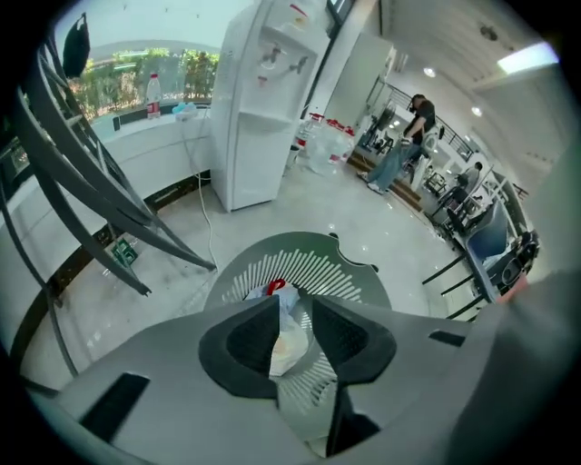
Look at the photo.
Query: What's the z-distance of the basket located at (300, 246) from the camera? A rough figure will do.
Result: 33 cm.
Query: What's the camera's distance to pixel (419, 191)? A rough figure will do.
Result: 227 cm.
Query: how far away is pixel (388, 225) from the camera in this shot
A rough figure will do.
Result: 117 cm.
